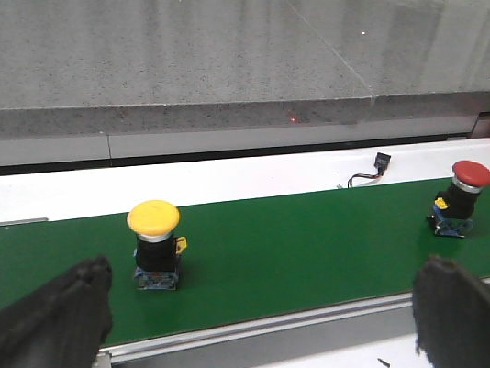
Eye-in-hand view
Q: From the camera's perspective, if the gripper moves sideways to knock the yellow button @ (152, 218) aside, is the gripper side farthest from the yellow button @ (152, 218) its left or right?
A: Right
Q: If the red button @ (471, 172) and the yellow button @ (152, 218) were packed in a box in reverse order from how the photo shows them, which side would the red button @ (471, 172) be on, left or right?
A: Left
